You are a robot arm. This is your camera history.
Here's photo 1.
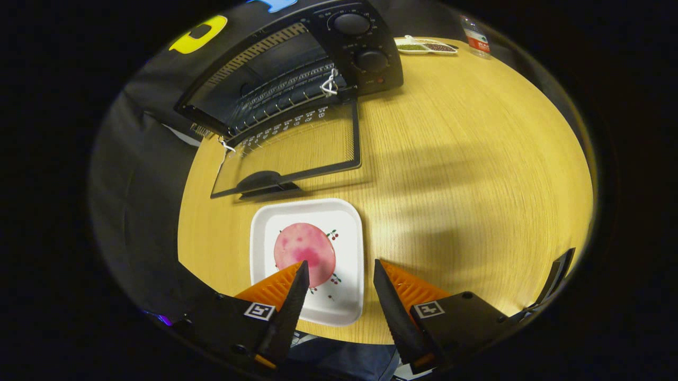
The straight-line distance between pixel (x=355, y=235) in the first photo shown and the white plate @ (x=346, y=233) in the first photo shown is 1 centimetre.
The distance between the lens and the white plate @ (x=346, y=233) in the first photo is 18 centimetres.
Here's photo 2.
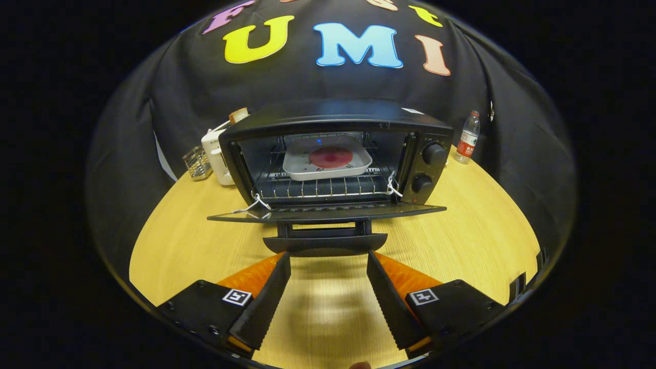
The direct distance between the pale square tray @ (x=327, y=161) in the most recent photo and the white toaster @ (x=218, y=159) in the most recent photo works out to 27 centimetres.
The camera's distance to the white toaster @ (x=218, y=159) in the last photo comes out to 33 centimetres.
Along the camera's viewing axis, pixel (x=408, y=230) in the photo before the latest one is 16 centimetres out.
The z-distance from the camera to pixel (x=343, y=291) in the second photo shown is 18 centimetres.
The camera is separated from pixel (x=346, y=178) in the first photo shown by 20 centimetres.
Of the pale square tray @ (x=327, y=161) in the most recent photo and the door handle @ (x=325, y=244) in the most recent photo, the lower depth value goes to the door handle.
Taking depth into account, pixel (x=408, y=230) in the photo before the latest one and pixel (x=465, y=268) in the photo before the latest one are 8 centimetres apart.
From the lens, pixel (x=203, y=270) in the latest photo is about 19 centimetres away.
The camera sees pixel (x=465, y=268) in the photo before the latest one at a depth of 12 centimetres.
